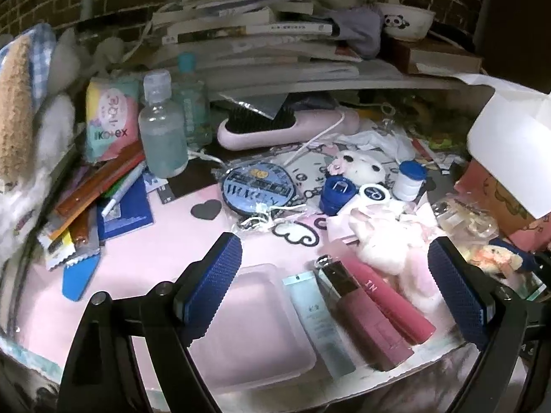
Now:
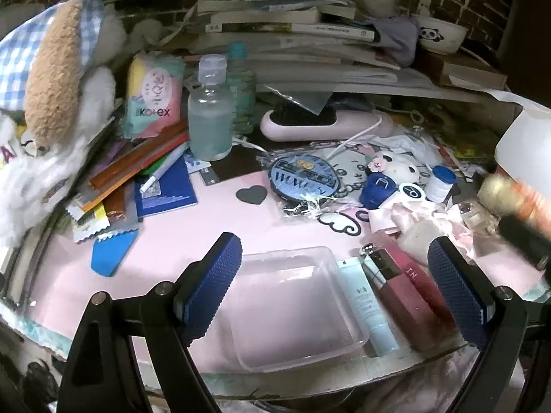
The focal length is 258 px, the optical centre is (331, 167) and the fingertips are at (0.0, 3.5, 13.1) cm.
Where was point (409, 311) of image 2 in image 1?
[367, 328]
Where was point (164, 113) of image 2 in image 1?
[121, 133]
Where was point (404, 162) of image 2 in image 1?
[367, 161]
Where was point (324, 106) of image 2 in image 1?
[279, 109]
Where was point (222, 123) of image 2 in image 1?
[173, 139]
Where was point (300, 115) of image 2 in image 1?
[256, 121]
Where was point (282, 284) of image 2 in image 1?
[230, 304]
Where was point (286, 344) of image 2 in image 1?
[236, 367]
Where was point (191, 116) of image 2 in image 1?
[143, 135]
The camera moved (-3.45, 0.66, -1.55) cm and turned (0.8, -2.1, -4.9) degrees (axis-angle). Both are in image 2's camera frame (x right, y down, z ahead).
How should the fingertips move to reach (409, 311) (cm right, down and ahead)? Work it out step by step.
In image 1: (367, 328)
Lens distortion: too large to triangulate
Estimated depth: about 14.7 cm
Right of the camera: about 5.2 cm
Down from the camera: about 9.6 cm
Offset = (right, down, depth) - fingertips = (5.2, 9.6, 14.7) - (0.0, 3.5, 13.1) = (5.2, 6.1, 1.6) cm
If I closed now, would that point be between the fingertips? no
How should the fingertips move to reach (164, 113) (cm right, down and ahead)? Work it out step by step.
In image 1: (121, 133)
Lens distortion: too large to triangulate
Estimated depth: about 23.9 cm
Right of the camera: about -18.7 cm
Down from the camera: about -6.1 cm
Offset = (right, down, depth) - fingertips = (-18.7, -6.1, 23.9) - (0.0, 3.5, 13.1) = (-18.7, -9.6, 10.8) cm
If I closed now, would that point be between the fingertips? no
